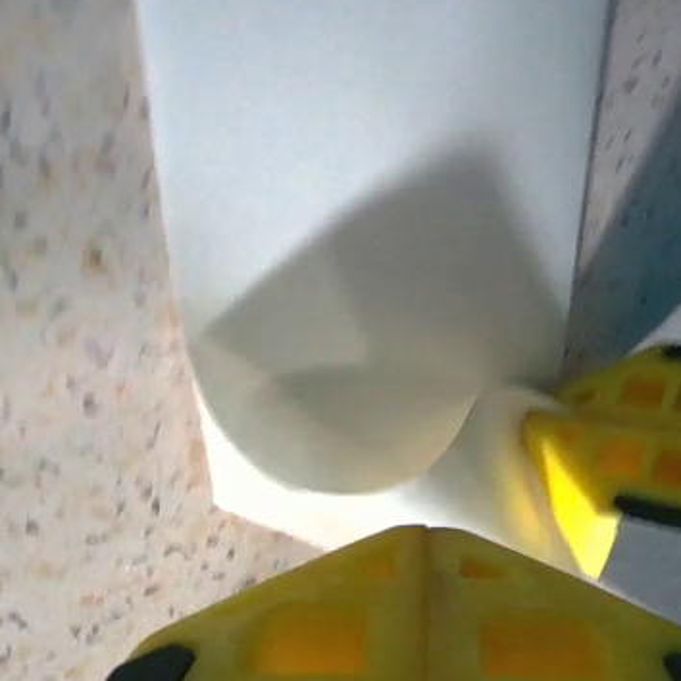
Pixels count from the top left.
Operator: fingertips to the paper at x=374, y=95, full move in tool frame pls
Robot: 1.0 cm left; 4.3 cm up; 7.0 cm forward
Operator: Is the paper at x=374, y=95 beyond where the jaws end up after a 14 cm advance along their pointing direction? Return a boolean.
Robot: false
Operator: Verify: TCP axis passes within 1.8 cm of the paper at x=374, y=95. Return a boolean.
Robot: false
